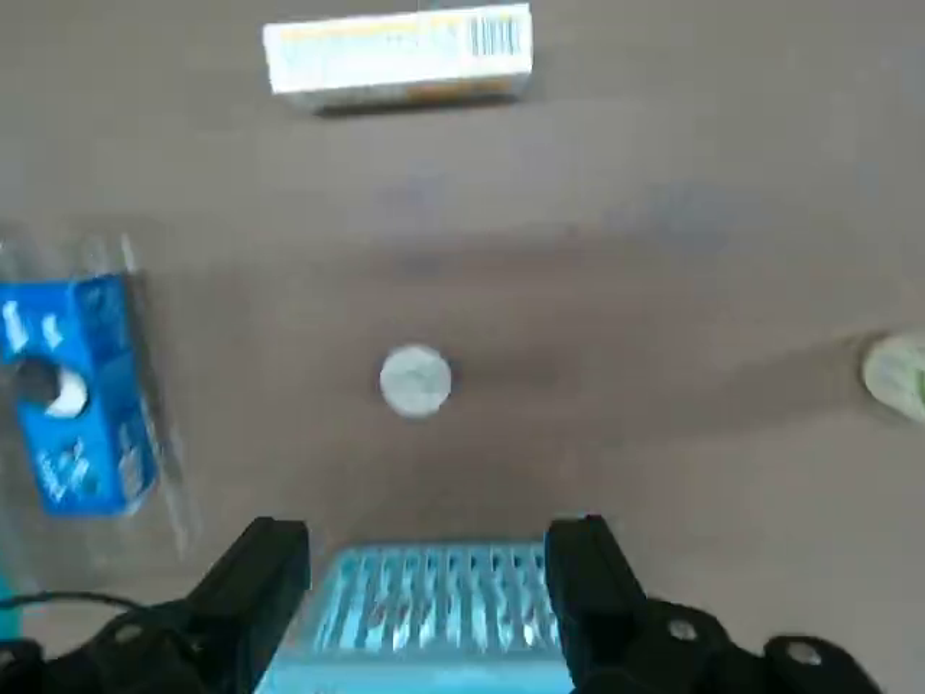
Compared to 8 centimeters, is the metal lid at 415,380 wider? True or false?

false

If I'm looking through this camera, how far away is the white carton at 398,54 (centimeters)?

32.7 centimeters

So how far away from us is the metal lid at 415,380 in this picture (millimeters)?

475 millimeters

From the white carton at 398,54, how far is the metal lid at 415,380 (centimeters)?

24.8 centimeters

